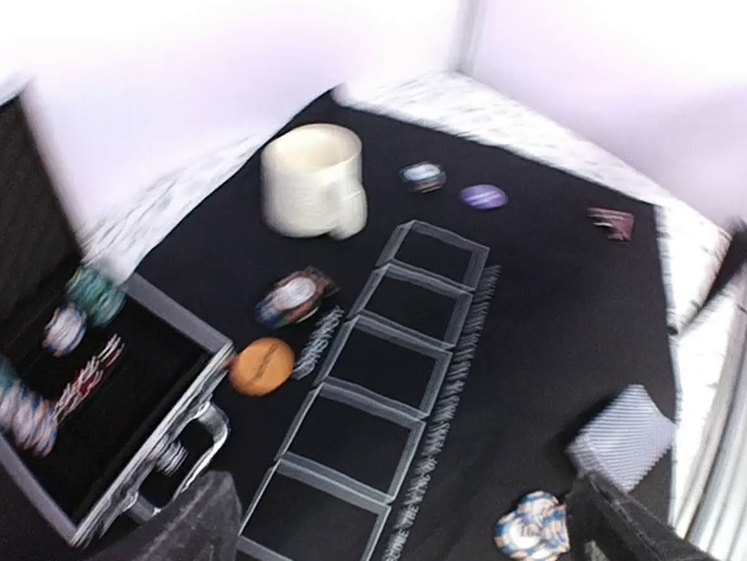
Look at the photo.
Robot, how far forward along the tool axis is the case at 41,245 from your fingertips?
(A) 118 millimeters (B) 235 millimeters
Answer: (B) 235 millimeters
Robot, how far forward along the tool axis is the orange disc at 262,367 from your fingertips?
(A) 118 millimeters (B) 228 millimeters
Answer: (B) 228 millimeters
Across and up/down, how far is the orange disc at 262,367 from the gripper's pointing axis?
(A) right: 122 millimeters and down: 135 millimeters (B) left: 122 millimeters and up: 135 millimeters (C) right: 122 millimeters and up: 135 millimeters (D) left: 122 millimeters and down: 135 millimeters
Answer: (D) left: 122 millimeters and down: 135 millimeters
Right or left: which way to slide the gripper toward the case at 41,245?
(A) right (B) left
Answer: (B) left
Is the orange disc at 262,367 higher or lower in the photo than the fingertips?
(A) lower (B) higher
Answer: (B) higher
